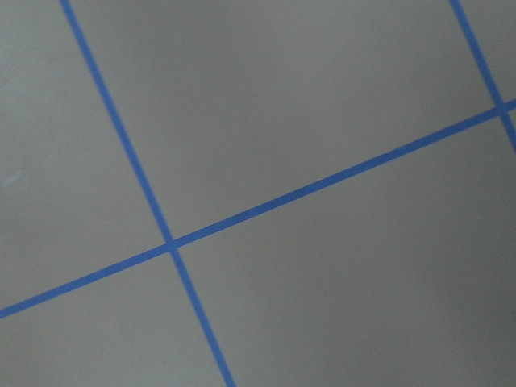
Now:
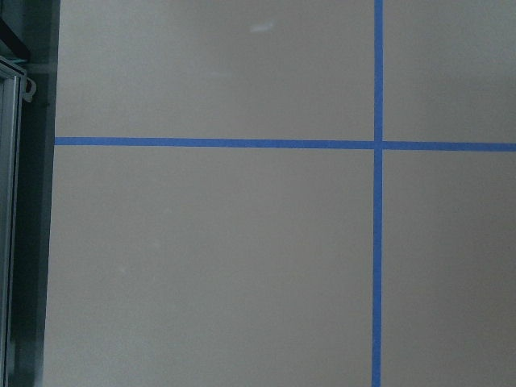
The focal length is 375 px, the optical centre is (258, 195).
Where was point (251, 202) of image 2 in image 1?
[78, 349]
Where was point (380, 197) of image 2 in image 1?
[194, 294]
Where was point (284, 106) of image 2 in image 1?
[67, 244]
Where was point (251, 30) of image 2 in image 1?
[5, 183]
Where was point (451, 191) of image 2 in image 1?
[256, 261]
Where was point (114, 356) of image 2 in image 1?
out of view
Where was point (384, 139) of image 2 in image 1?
[175, 237]
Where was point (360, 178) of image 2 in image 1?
[168, 284]
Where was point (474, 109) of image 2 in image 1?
[245, 172]
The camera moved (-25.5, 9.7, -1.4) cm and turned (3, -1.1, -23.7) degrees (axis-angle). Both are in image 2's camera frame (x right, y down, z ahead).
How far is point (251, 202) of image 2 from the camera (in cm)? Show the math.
Same point in image 1: (78, 349)
Lens distortion: small
Without the rotation = (78, 349) rotated by (-3, 1.1, 23.7) degrees = (33, 285)
Disparity in x = 33 - 251 = -218 px
Pixels from centre = 33 - 258 = -225 px
Depth = (focal length * move right - pixels from centre * move ahead) / disparity = (375 * (-25.5) - (-225) * (-1.4)) / (-218) = (-9562.5 - 315) / (-218) = -9877.5 / (-218) = 45.3 cm
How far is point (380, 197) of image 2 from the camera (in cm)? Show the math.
Same point in image 1: (194, 294)
Lens distortion: small
Without the rotation = (194, 294) rotated by (-3, 1.1, 23.7) degrees = (162, 281)
Disparity in x = 162 - 380 = -218 px
Pixels from centre = 162 - 258 = -96 px
Depth = (focal length * move right - pixels from centre * move ahead) / disparity = (375 * (-25.5) - (-96) * (-1.4)) / (-218) = (-9562.5 - 134.4) / (-218) = -9696.9 / (-218) = 44.5 cm
